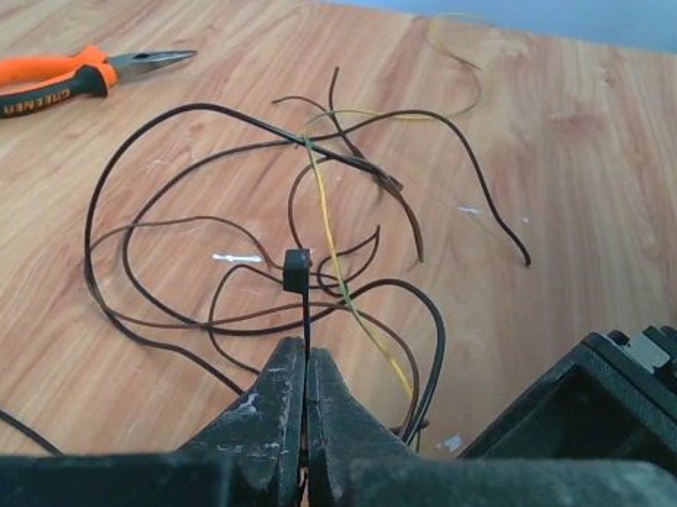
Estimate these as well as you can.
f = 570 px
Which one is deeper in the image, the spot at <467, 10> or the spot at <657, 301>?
the spot at <467, 10>
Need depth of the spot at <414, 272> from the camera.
305 mm
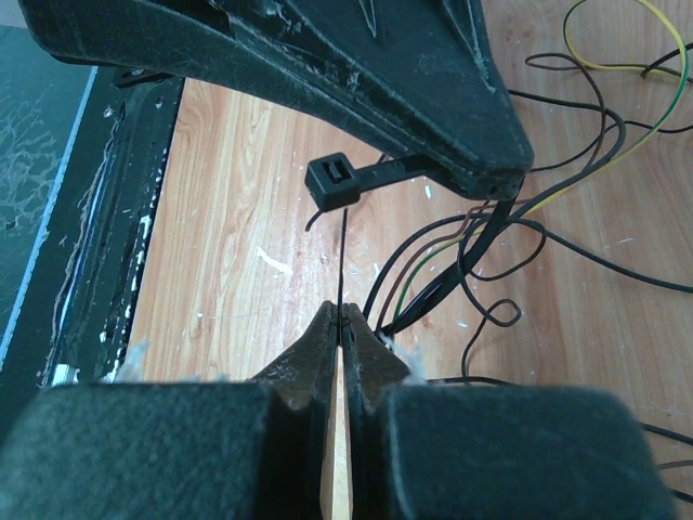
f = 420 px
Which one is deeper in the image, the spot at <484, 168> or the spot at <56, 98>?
the spot at <56, 98>
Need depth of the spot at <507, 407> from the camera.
33 mm
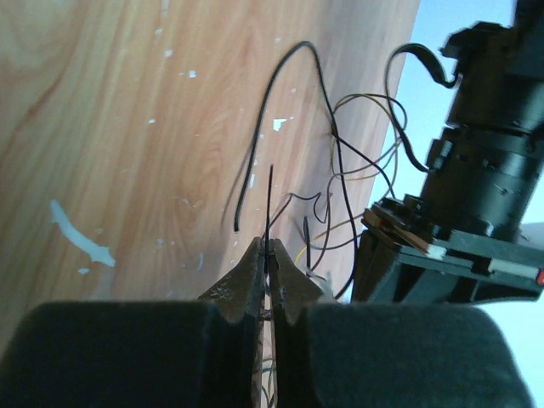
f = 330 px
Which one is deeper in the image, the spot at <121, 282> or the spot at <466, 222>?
the spot at <466, 222>
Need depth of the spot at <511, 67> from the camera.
165 mm
